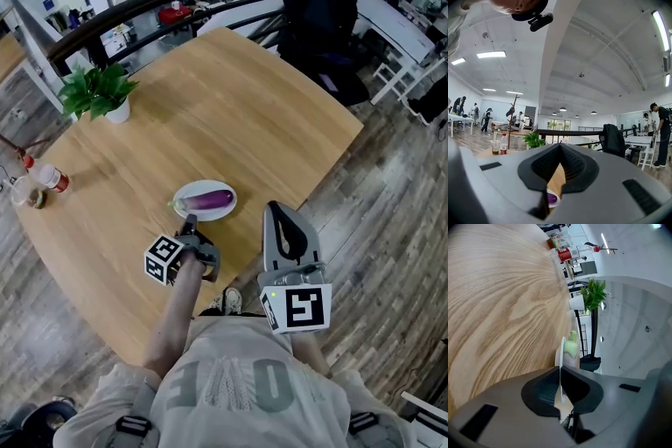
<question>is the camera less than 2ft away from the point at column 599, row 135</question>
<answer>No</answer>
<question>Which is the far one, the point at column 532, row 92 or the point at column 571, row 59?</question>
<answer>The point at column 532, row 92</answer>
<question>Along the viewing direction, how far away is the point at column 568, row 91, in feet?</question>
<answer>15.1ft</answer>
<question>Relative to the camera, is the point at column 529, row 110 farther off than the point at column 539, row 72?</question>
<answer>Yes</answer>
<question>From this vantage point, how far off is the point at column 549, row 58, in feet?</question>
<answer>2.9ft</answer>
